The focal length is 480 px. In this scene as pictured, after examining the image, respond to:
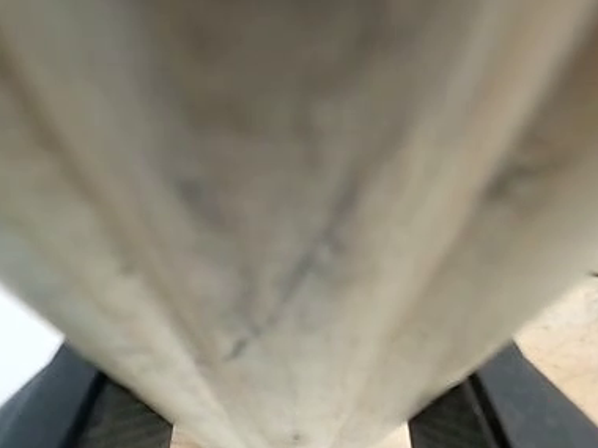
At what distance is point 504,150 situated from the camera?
0.043 metres

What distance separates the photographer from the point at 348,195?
4.4cm

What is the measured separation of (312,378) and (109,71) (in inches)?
1.73

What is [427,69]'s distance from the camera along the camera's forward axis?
0.037m

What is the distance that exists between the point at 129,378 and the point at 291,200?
0.038 metres

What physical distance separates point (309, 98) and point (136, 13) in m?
0.014

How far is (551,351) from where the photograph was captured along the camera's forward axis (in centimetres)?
15.8

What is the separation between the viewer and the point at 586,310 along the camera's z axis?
174 mm

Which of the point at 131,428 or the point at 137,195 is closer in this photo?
the point at 137,195

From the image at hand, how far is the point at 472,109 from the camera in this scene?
0.040m

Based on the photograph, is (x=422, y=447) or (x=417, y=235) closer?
(x=417, y=235)

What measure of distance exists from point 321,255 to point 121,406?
39 mm

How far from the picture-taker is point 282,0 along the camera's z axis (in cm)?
3.4

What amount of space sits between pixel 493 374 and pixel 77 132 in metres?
0.058

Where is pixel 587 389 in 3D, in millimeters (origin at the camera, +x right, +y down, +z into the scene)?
(91, 52, 149)

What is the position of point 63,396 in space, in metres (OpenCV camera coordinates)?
(-0.031, 0.023, 0.061)

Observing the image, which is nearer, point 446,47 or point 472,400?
point 446,47

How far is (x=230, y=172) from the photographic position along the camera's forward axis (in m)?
0.042

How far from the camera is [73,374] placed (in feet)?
0.208

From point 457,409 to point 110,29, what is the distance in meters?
0.061

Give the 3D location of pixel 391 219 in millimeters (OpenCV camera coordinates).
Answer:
(9, 0, 46)
